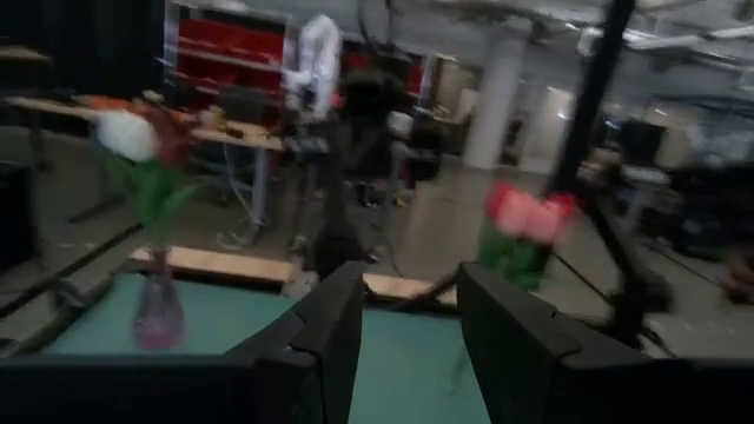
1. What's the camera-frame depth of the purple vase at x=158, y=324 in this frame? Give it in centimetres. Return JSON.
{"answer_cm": 53.3}
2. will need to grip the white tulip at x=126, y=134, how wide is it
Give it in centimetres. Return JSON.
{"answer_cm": 4.6}
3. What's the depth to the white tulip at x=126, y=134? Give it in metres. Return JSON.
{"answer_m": 0.405}
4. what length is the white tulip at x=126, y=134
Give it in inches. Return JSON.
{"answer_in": 2.8}
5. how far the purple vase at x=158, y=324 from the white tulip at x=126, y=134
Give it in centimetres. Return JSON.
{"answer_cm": 27.4}
